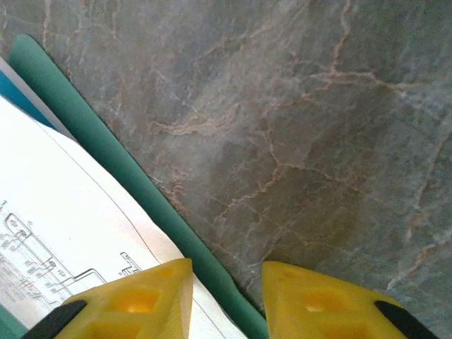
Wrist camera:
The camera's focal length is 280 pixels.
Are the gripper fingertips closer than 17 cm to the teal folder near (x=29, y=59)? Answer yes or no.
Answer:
Yes.
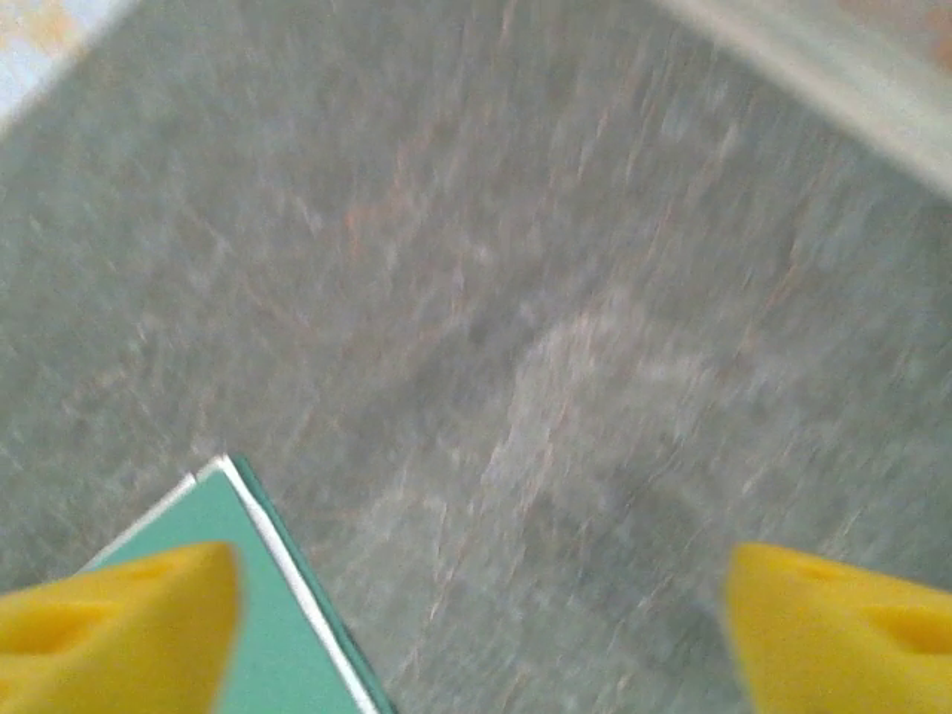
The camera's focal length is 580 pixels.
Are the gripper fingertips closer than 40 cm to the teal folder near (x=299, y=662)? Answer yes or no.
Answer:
Yes.
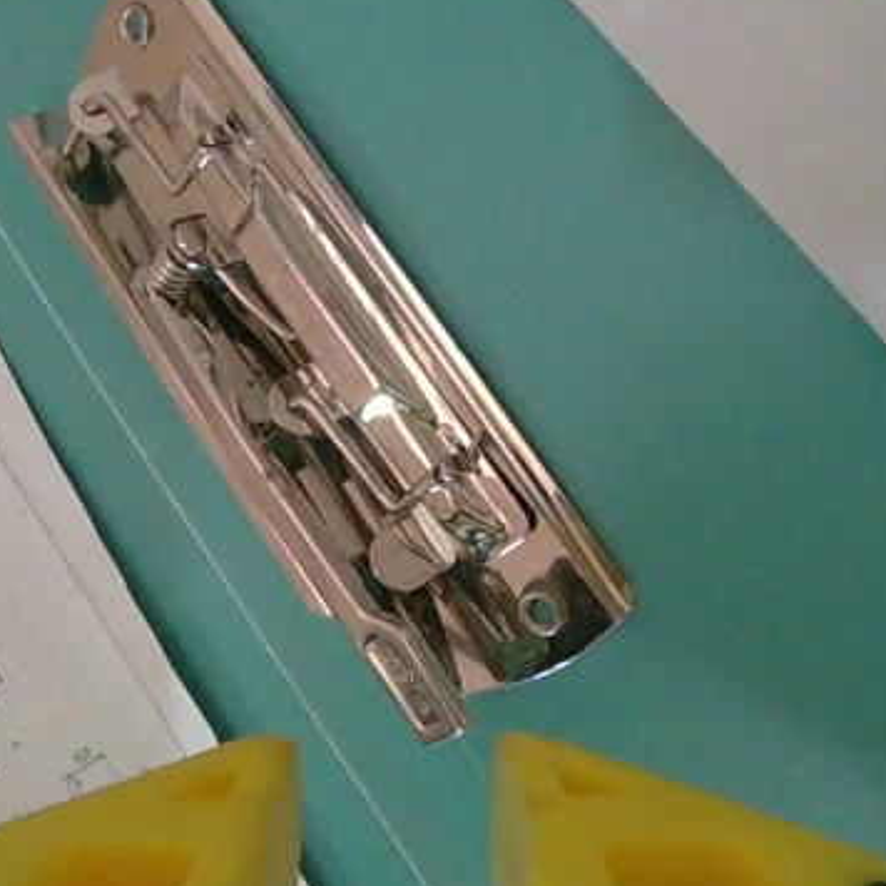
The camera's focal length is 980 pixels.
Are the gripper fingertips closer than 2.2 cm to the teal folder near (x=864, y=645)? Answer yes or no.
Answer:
No.
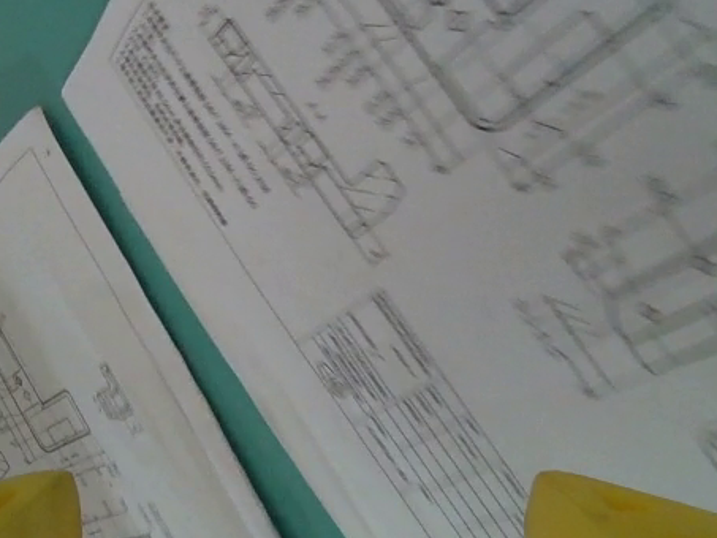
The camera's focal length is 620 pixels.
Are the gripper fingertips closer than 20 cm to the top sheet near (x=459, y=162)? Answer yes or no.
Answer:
Yes.
